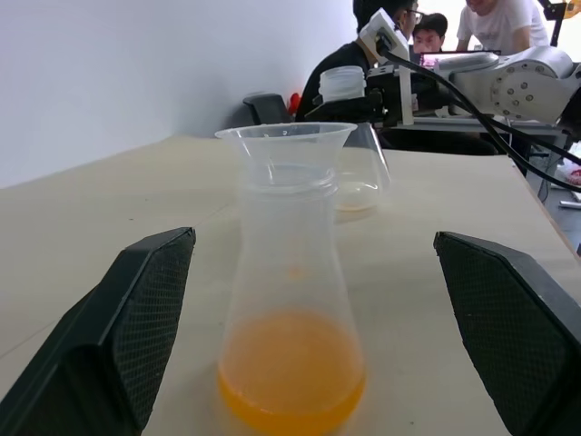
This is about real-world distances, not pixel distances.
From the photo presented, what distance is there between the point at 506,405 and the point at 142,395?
0.07 meters

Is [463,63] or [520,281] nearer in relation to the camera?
[520,281]

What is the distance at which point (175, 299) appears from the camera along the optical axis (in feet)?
0.27

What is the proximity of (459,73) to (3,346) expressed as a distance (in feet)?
1.51

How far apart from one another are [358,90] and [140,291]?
340mm

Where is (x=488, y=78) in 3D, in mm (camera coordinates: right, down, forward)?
(189, -135, 337)

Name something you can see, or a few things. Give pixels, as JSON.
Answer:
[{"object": "funnel", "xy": [284, 143]}, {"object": "orange liquid", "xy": [292, 371]}]

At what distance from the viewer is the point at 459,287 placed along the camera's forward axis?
0.09m

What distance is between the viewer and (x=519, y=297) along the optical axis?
2.61 inches

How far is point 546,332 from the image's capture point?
6.0 centimetres

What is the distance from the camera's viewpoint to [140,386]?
2.58 inches

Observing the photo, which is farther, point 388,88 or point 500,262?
point 388,88

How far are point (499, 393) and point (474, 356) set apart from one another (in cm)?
1.1

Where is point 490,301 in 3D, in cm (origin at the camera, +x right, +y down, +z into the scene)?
(4.2, 1.7, 7.5)

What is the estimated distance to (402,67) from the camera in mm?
345

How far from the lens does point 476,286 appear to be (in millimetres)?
81

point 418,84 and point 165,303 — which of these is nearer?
point 165,303

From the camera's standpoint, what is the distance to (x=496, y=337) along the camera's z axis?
0.07 metres
